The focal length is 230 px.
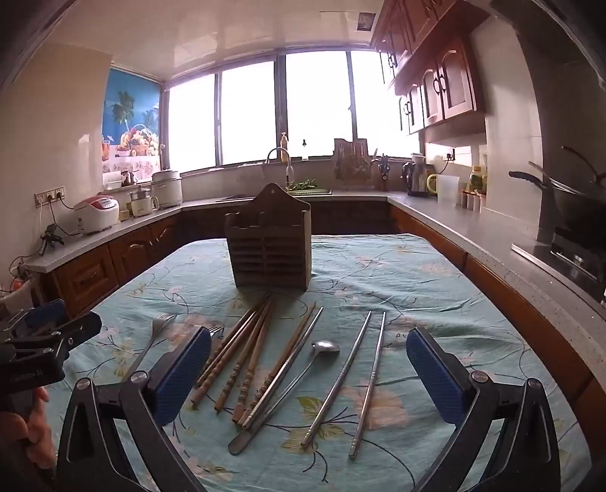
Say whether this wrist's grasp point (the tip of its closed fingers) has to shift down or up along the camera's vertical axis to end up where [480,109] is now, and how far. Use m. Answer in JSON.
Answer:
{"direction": "up", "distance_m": 0.606}

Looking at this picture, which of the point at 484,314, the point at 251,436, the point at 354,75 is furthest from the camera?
the point at 354,75

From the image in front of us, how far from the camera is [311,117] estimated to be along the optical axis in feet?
5.74

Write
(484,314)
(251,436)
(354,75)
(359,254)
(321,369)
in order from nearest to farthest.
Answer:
1. (251,436)
2. (321,369)
3. (484,314)
4. (359,254)
5. (354,75)

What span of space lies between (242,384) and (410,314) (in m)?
0.28

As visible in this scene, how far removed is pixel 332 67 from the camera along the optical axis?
1591 mm

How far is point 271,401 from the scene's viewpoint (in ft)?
0.66

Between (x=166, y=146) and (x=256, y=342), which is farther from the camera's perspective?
(x=166, y=146)

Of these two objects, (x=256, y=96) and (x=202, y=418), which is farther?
(x=256, y=96)

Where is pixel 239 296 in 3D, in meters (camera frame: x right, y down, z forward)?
(-0.134, 0.073, 0.445)

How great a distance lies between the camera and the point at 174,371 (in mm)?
70

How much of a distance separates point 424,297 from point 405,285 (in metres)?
0.06

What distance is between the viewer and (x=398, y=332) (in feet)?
1.04

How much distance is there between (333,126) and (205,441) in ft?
6.85

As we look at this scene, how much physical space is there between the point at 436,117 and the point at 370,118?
0.93 m

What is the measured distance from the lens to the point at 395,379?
22.4 cm

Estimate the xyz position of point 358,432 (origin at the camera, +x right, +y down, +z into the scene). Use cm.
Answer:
(4.5, 15.3, 16.1)

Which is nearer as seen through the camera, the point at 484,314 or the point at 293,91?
the point at 484,314

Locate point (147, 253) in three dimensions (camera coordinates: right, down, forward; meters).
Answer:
(-0.924, -0.033, 1.117)

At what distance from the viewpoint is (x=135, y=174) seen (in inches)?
59.72

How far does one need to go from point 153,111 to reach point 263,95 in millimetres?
1105

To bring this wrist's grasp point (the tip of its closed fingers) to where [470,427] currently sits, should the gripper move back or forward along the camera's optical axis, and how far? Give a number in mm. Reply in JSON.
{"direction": "back", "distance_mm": 89}

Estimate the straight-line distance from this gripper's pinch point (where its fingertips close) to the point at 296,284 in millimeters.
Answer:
347

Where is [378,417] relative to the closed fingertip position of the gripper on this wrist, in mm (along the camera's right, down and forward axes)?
(67, 113, 47)

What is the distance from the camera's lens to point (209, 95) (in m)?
1.74

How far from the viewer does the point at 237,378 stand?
0.23 m

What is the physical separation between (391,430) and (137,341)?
1.167ft
